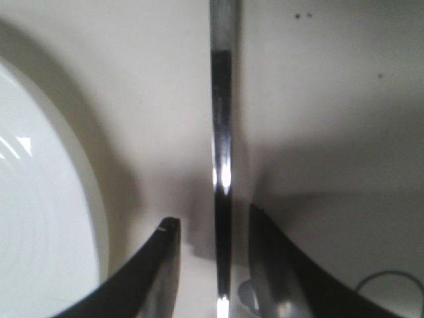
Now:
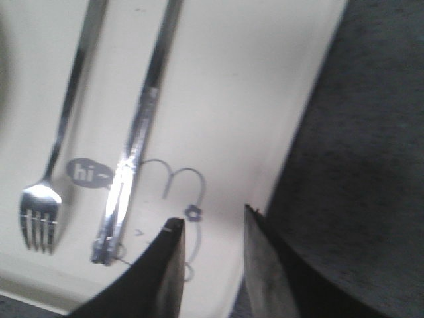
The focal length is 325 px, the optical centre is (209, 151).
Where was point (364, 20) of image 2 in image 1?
out of view
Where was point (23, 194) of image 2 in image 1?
out of view
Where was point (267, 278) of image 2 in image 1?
on the gripper
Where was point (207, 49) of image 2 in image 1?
out of view
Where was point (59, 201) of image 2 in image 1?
out of view
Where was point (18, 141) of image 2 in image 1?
hidden
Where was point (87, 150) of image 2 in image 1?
hidden
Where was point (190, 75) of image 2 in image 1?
out of view
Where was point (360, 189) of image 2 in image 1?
out of view
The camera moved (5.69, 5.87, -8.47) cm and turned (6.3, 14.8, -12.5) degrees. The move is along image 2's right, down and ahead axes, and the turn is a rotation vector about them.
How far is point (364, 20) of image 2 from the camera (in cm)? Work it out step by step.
In image 1: out of view, so can't triangulate
Estimated depth: about 19.6 cm
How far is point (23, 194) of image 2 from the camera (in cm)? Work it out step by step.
In image 1: out of view, so can't triangulate
Estimated depth: about 19.5 cm
